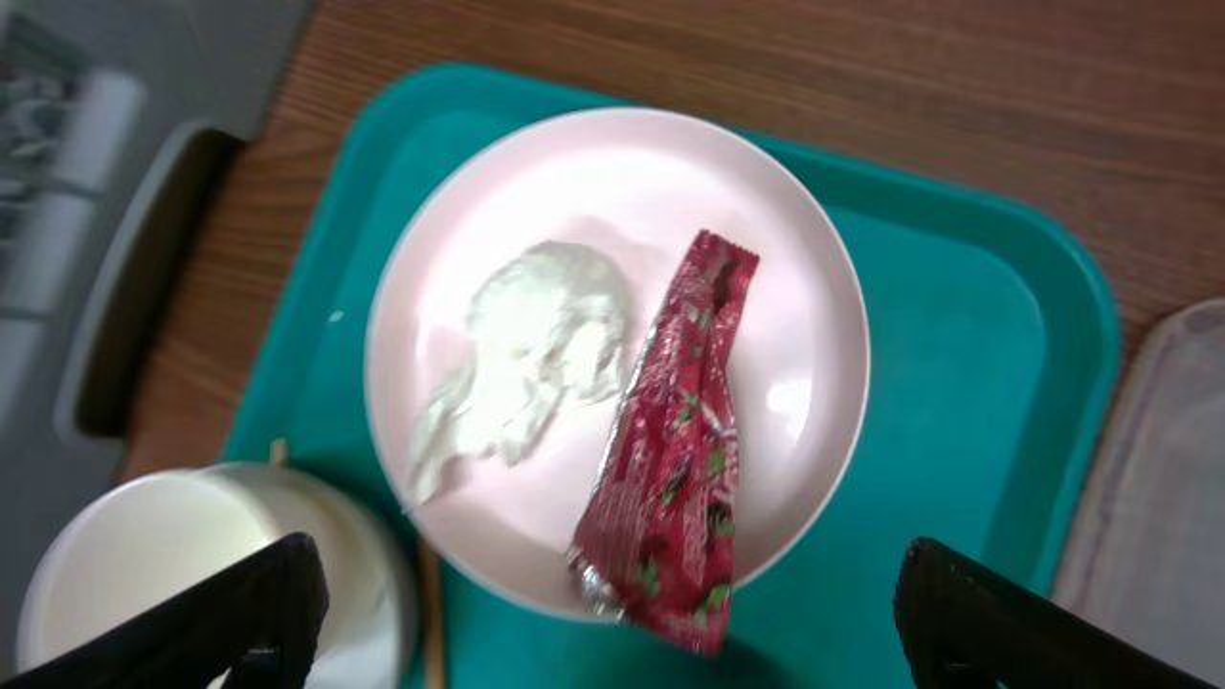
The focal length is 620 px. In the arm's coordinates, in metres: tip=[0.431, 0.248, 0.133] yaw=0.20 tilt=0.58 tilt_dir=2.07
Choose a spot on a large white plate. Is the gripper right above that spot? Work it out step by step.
Large white plate: pixel (768, 249)
Spot straight below the gripper: (673, 490)
Gap right in the image ≈ 0.033 m
Gap up in the image ≈ 0.084 m
Image right, in the arm's axes = (cos(yaw), sin(yaw)) = (cos(0.20), sin(0.20)) = (0.980, 0.199)
Image up, in the arm's axes = (-sin(yaw), cos(yaw)) = (-0.199, 0.980)
Move = gap right × image right + gap up × image up = 0.033 × (0.980, 0.199) + 0.084 × (-0.199, 0.980) = (0.016, 0.089) m
Goal = tip + move = (0.431, 0.248) + (0.016, 0.089) = (0.447, 0.337) m
Length of the move = √(0.016² + 0.089²) = 0.090 m
Lined up (within 0.02 m)? 0.090 ≥ 0.02, so no
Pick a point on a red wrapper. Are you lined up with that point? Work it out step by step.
Red wrapper: pixel (668, 450)
Spot straight below the gripper: (673, 490)
Gap right in the image ≈ -0.002 m
Gap up in the image ≈ 0.013 m
Image right, in the arm's axes = (cos(yaw), sin(yaw)) = (cos(0.20), sin(0.20)) = (0.980, 0.199)
Image up, in the arm's axes = (-sin(yaw), cos(yaw)) = (-0.199, 0.980)
Move = gap right × image right + gap up × image up = -0.002 × (0.980, 0.199) + 0.013 × (-0.199, 0.980) = (-0.005, 0.012) m
Goal = tip + move = (0.431, 0.248) + (-0.005, 0.012) = (0.426, 0.260) m
Length of the move = √((-0.005)² + 0.012²) = 0.013 m
Lined up (within 0.02 m)? 0.013 < 0.02, so yes
